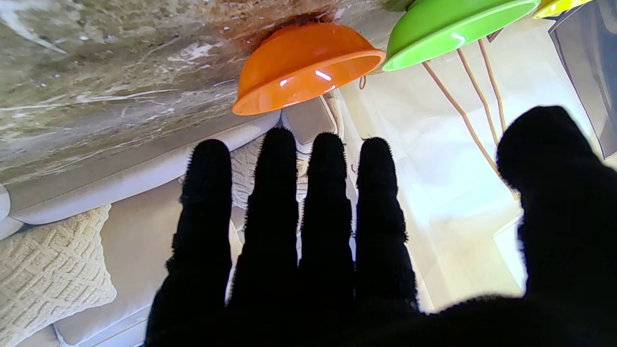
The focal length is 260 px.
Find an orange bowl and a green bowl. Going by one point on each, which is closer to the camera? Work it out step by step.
Orange bowl: at (314, 56), depth: about 18.5 cm
Green bowl: at (442, 24), depth: about 21.8 cm
Depths: 18.5 < 21.8
Answer: orange bowl
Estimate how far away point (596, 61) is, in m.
0.751
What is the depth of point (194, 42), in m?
0.192
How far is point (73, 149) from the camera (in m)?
0.361
